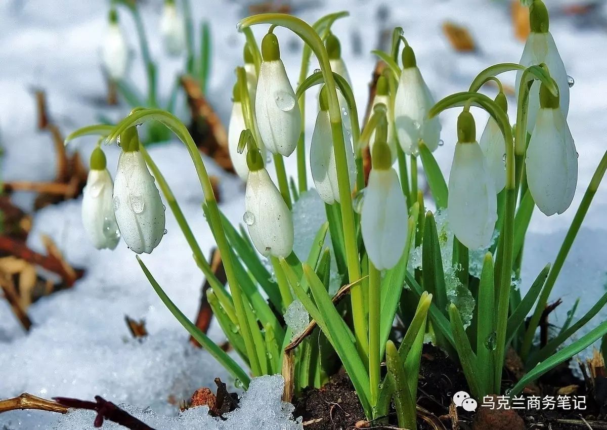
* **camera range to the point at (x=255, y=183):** 183 mm
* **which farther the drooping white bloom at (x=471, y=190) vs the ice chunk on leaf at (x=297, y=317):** the ice chunk on leaf
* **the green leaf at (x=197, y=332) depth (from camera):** 203 mm
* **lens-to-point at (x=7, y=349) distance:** 258 mm
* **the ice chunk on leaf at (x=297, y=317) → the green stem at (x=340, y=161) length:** 45 mm
